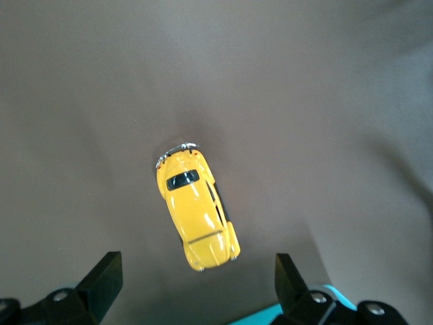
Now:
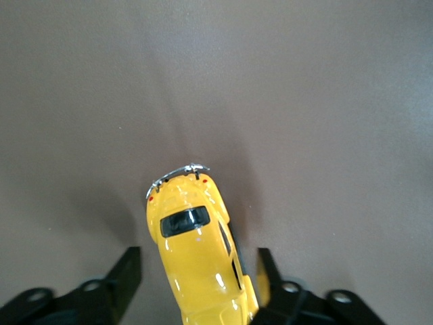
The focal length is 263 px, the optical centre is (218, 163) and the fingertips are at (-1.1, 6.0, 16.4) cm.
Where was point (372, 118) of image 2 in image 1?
[315, 105]
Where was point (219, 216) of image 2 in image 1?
[206, 177]
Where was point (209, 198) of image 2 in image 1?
[199, 165]
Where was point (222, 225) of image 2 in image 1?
[209, 183]
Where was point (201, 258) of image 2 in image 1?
[194, 203]
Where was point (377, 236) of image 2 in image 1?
[325, 192]
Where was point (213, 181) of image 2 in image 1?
[202, 154]
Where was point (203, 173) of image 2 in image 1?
[195, 149]
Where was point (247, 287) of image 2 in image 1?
[229, 228]
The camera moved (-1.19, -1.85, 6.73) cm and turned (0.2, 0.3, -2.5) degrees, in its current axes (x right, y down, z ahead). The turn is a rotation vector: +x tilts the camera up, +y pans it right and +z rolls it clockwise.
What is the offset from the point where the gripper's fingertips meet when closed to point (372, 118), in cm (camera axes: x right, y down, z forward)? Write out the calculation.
Same point in image 1: (315, 105)
Lens distortion: small
Without the rotation = (315, 105) rotated by (-0.2, -0.3, 2.5) degrees = (316, 110)
Shift in x = 316 - 372 = -56 px
Pixels from centre = 316 - 218 = 98 px
Depth = (focal length · move right - pixels from centre · move ahead) / shift = (263 · (-1.19) - 98 · 6.73) / (-56) = (-312.97 - 659.54) / (-56) = -972.51 / (-56) = 17.4 cm
Right of the camera = (x - centre x) · depth / focal length = (372 - 218) · 17.4 / 263 = 10.2 cm
Down from the camera = (y - centre y) · depth / focal length = (118 - 163) · 17.4 / 263 = -3.0 cm
Offset = (right, down, depth) - fingertips = (10.2, -3.0, 17.4) - (-1.1, 6.0, 16.4) = (11.3, -9.0, 1.0) cm
If I closed now, would that point be between the fingertips? no
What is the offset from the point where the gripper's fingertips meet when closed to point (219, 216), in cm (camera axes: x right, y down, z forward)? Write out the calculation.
Same point in image 1: (206, 177)
Lens distortion: small
Without the rotation = (206, 177) rotated by (-0.2, -0.3, 2.5) degrees = (204, 177)
Shift in y = 177 - 216 = -39 px
Pixels from centre = 177 - 163 = 14 px
Depth = (focal length · move down - pixels from centre · move ahead) / shift = (263 · (-1.85) - 14 · 6.73) / (-39) = (-486.55 - 94.22) / (-39) = -580.77 / (-39) = 14.9 cm
Right of the camera = (x - centre x) · depth / focal length = (219 - 218) · 14.9 / 263 = 0.1 cm
Down from the camera = (y - centre y) · depth / focal length = (216 - 163) · 14.9 / 263 = 3.0 cm
Offset = (right, down, depth) - fingertips = (0.1, 3.0, 14.9) - (-1.1, 6.0, 16.4) = (1.2, -3.0, -1.5) cm
If I closed now, would that point be between the fingertips? no
